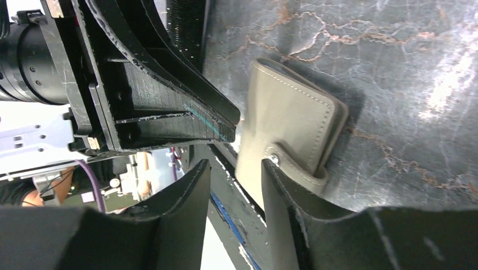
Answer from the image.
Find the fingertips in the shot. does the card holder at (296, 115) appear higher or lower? Higher.
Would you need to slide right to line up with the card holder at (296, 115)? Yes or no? Yes.
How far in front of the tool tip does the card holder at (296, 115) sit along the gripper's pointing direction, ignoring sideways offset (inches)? 0.7
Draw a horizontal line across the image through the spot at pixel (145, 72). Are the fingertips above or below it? Below.
